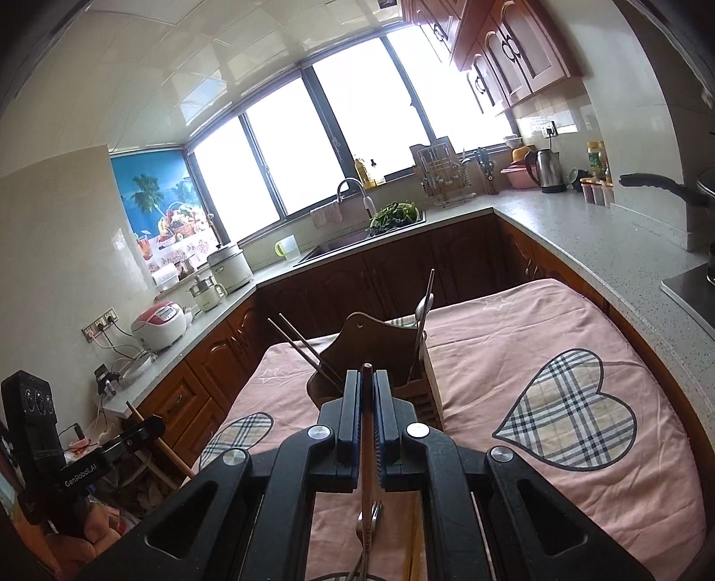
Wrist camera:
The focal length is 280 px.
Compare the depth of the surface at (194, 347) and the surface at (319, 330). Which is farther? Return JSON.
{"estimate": "surface at (319, 330)"}
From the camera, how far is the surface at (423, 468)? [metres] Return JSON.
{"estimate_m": 0.06}
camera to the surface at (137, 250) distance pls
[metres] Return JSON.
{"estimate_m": 1.34}
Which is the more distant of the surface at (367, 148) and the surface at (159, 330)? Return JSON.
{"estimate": "surface at (367, 148)"}
